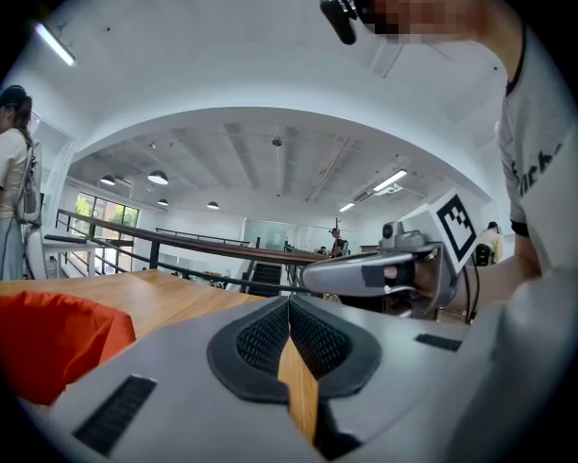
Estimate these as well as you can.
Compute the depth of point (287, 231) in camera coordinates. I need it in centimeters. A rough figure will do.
about 523 cm
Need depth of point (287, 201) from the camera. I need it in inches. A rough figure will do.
about 203 in
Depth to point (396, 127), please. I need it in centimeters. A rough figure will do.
about 100 cm
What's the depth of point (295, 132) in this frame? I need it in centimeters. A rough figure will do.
about 241 cm
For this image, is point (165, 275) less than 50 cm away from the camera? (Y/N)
N
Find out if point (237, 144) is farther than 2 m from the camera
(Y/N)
Y
